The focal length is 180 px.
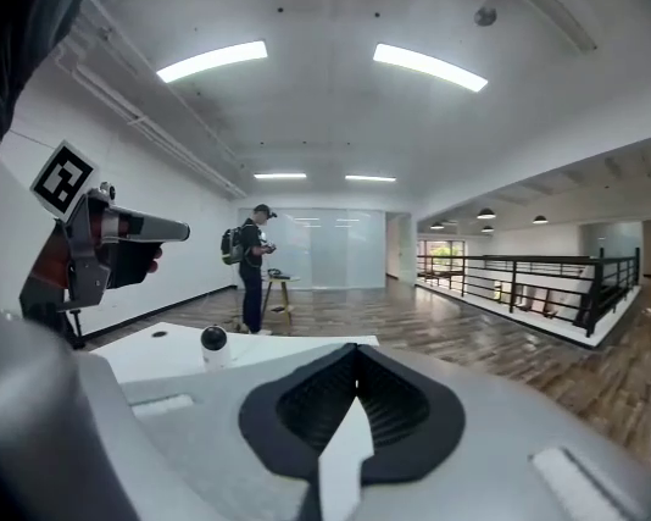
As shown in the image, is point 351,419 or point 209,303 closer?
point 351,419

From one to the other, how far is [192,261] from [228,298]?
1.101 metres

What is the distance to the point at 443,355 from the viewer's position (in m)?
1.468

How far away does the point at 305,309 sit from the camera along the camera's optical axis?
3309 mm

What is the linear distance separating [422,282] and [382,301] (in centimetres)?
196.4

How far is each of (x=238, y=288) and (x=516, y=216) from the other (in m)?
8.038

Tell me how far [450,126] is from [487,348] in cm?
381.3

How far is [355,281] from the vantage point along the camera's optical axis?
500.7 centimetres

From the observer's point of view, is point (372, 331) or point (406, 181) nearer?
point (372, 331)

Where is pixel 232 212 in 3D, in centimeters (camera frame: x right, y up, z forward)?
(-262.1, 129.8, 491.6)

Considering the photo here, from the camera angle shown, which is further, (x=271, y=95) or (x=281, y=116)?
(x=281, y=116)

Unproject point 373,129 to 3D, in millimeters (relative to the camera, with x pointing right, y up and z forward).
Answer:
(905, 2678, 3202)

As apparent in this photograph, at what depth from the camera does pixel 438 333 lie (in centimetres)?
194.5

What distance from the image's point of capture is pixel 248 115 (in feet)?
9.452

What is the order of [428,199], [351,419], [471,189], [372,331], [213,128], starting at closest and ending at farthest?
1. [351,419]
2. [372,331]
3. [471,189]
4. [213,128]
5. [428,199]

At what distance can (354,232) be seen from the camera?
4984mm

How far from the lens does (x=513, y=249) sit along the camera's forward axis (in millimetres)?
3584

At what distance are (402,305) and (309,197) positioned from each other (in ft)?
11.962

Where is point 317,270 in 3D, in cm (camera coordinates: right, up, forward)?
(-21.6, -26.1, 497.2)

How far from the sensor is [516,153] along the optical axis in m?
1.527

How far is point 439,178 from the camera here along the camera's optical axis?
371.0cm

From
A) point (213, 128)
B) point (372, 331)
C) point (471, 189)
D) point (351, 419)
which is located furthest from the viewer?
point (213, 128)

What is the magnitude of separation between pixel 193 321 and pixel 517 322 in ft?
15.507
